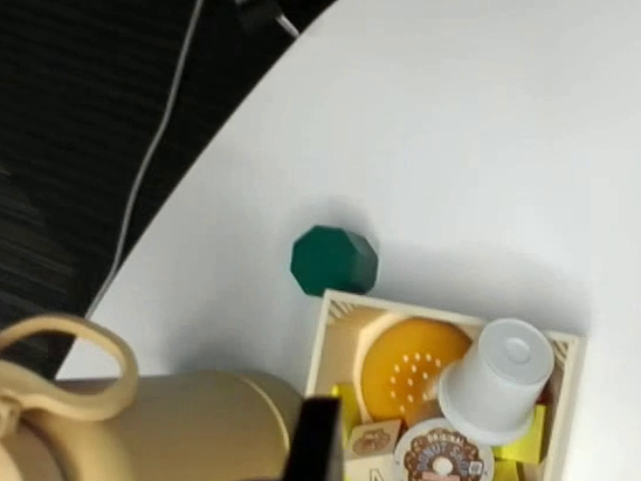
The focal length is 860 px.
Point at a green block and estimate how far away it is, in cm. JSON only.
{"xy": [333, 261], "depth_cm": 44.9}
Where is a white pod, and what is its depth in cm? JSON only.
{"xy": [500, 376], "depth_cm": 39.2}
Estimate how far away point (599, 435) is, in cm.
46.0
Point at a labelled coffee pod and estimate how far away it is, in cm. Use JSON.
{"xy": [442, 467], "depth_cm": 42.4}
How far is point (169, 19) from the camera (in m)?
1.341
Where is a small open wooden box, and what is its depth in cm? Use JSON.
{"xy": [553, 467], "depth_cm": 43.0}
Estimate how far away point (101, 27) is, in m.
1.373
